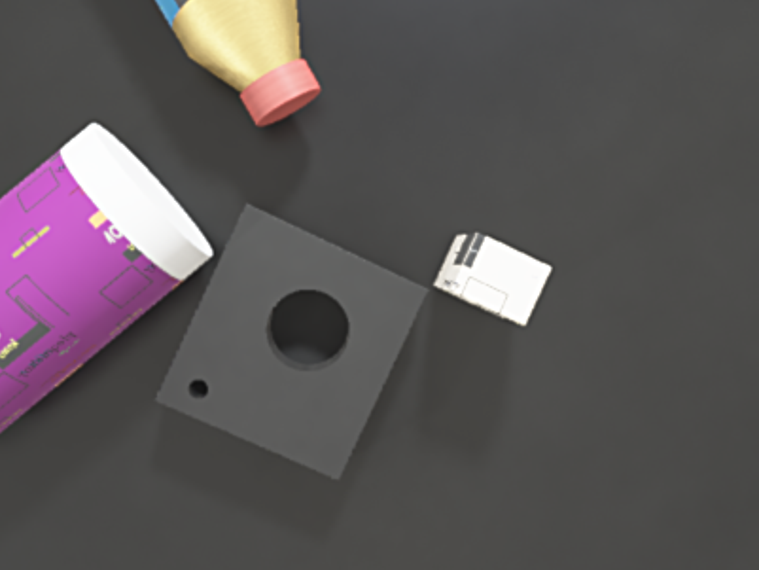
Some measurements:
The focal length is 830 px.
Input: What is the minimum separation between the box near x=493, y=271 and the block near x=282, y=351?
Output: Roughly 0.5 cm.
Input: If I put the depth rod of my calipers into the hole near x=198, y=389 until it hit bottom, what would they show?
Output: Roughly 1.2 cm.
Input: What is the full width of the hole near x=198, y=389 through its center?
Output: Roughly 0.8 cm.
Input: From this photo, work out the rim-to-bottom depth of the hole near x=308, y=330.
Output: Roughly 2.3 cm.
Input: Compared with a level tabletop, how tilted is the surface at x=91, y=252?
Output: Roughly 15°.
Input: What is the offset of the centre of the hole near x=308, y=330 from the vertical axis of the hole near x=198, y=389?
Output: Roughly 5.1 cm.
